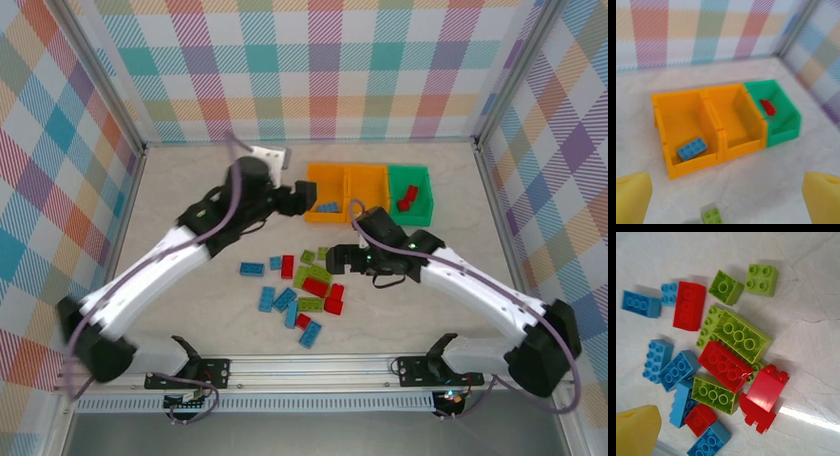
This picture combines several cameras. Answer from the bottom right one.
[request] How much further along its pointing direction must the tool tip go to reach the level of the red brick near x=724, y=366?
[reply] 121 mm
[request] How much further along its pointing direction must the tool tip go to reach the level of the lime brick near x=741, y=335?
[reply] 131 mm
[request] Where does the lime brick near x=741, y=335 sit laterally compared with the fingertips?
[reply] left 9 mm
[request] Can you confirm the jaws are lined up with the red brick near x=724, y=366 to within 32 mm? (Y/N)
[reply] N
